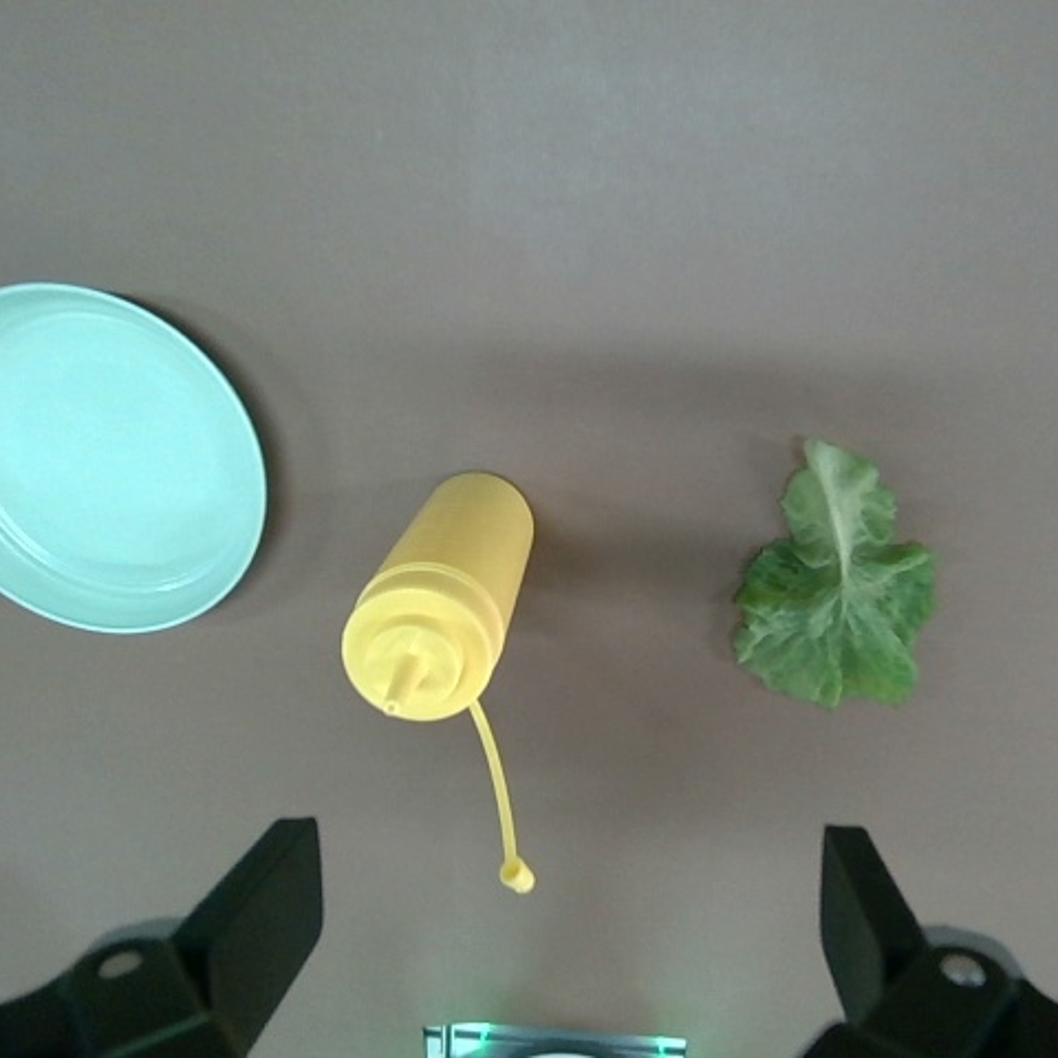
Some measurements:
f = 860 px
I'd like the distance from the camera to the lettuce. Tell me briefly. Looks like 49.0 cm.
quick check: the yellow squeeze bottle or the mint-green plate closer to cam? Answer in a sentence. The yellow squeeze bottle is closer to the camera.
To grasp the lettuce, what opening width is needed? Tell me briefly. Looks like 10.6 cm.
